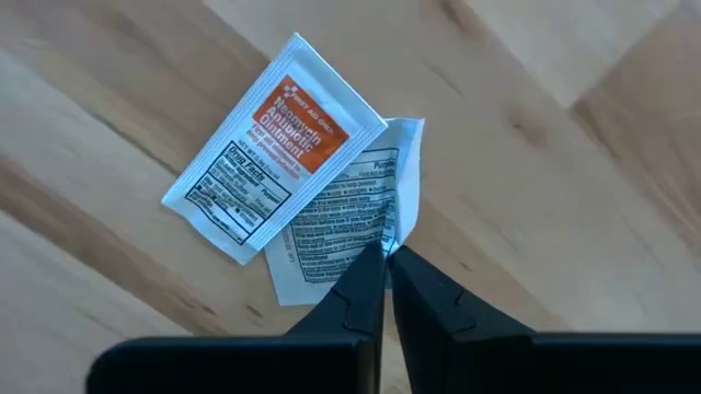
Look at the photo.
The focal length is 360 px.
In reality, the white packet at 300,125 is 3.5 cm wide.
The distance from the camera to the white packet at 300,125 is 10.4 cm.
